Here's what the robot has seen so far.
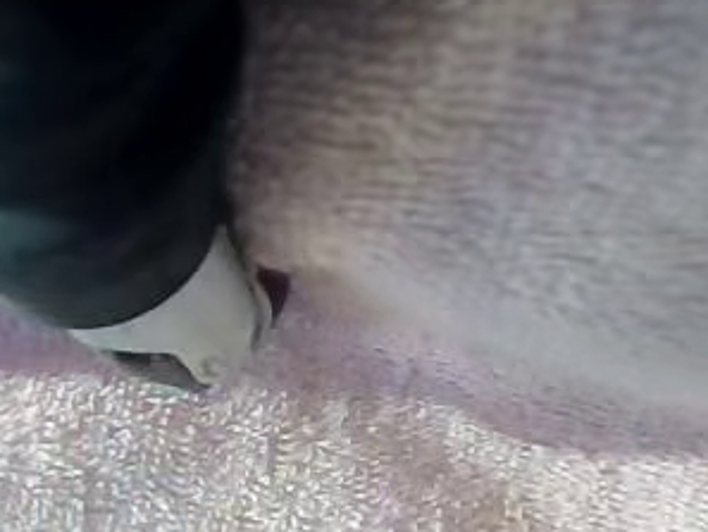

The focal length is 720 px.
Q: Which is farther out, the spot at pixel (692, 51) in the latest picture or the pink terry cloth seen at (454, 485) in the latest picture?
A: The pink terry cloth seen at (454, 485) in the latest picture
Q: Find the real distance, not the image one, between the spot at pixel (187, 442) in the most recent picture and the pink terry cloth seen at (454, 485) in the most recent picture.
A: Approximately 3.8 centimetres
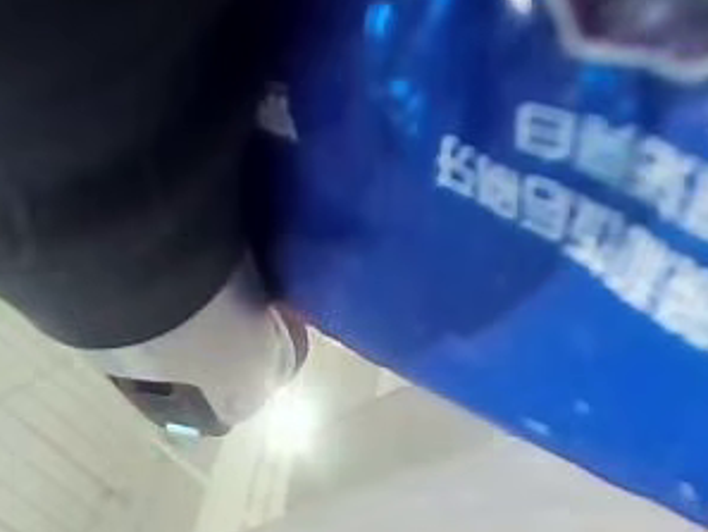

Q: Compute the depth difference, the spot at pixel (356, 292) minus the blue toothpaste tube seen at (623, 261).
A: Approximately 2.1 centimetres
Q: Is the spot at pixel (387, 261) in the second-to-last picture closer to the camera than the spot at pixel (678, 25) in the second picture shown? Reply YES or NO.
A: NO
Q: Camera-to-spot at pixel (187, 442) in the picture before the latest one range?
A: Approximately 9.5 centimetres
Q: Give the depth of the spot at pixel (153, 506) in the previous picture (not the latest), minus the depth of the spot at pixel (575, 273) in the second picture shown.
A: 2.1 centimetres
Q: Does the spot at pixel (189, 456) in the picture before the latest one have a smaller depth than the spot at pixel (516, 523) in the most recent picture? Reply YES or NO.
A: YES
